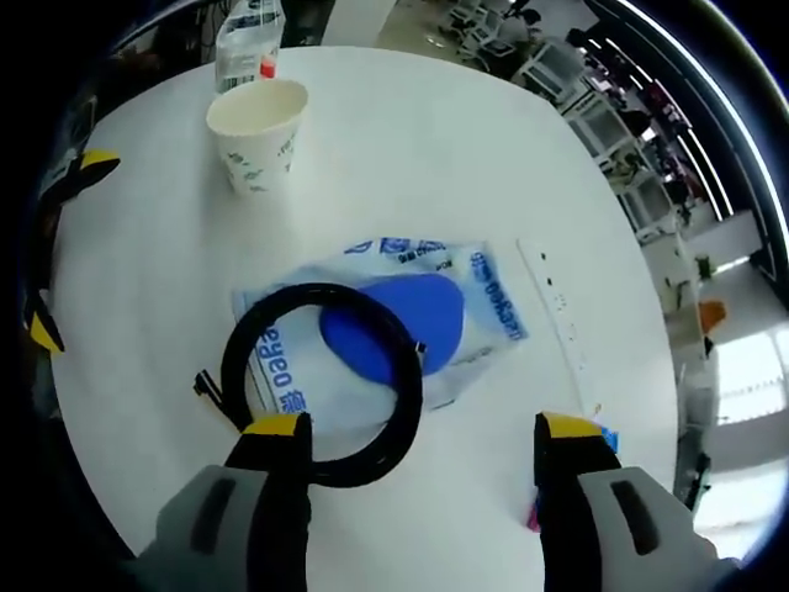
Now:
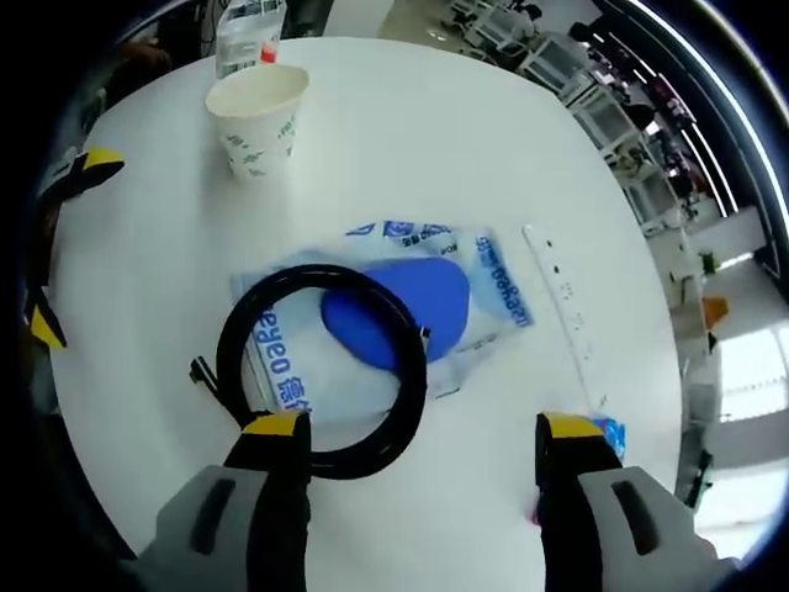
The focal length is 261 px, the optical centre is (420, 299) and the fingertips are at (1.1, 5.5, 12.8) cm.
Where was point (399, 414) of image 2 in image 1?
[395, 426]
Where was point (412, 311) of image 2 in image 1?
[408, 327]
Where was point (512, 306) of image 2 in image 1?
[505, 320]
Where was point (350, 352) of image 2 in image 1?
[349, 366]
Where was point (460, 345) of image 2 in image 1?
[455, 359]
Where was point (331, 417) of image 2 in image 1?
[330, 429]
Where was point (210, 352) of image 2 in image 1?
[214, 366]
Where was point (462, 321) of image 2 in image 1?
[457, 335]
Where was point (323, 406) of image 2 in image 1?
[324, 418]
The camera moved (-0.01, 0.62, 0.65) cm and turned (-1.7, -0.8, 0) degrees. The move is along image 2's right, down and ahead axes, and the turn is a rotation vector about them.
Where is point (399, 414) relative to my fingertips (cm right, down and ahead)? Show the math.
Match in image 1: (395, 426)
Lens distortion: small
With the camera's turn undone = (395, 426) rotated by (1.7, 0.8, 0) degrees = (399, 416)
Parallax in y = 416 - 414 = 2 px, too small to triangulate
Estimated depth ≈ 15.7 cm
Right of the camera ≈ -1.4 cm
Down from the camera ≈ 7.5 cm
Offset = (right, down, depth) - fingertips = (-1.4, 7.5, 15.7) - (1.1, 5.5, 12.8) = (-2.5, 2.0, 2.9) cm
Would closing now pinch that exact spot? no
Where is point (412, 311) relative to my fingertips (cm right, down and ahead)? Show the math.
Match in image 1: (408, 327)
Lens distortion: small
With the camera's turn undone = (408, 327) rotated by (1.7, 0.8, 0) degrees = (412, 319)
Parallax in y = 319 - 311 = 8 px, too small to triangulate
Estimated depth ≈ 18.3 cm
Right of the camera = (x - centre x) · depth / focal length = (412 - 420) · 18.3 / 261 = -0.6 cm
Down from the camera = (y - centre y) · depth / focal length = (311 - 299) · 18.3 / 261 = 0.8 cm
Offset = (right, down, depth) - fingertips = (-0.6, 0.8, 18.3) - (1.1, 5.5, 12.8) = (-1.7, -4.7, 5.5) cm
Would closing now pinch that exact spot? no
